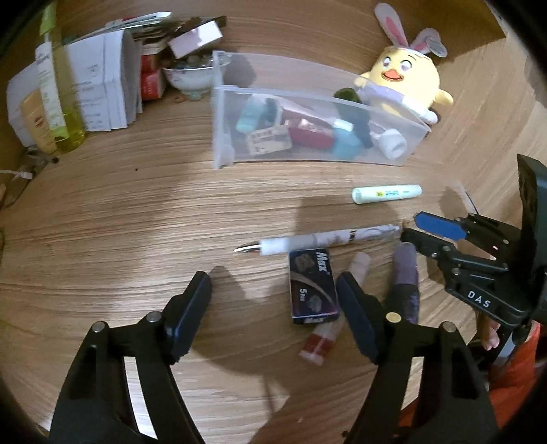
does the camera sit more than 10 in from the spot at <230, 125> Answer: Nope
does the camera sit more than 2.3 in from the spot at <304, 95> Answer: Yep
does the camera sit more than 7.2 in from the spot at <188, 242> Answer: Nope
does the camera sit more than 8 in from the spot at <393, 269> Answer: Nope
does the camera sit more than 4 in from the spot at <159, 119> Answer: Yep
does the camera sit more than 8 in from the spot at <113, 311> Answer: Nope
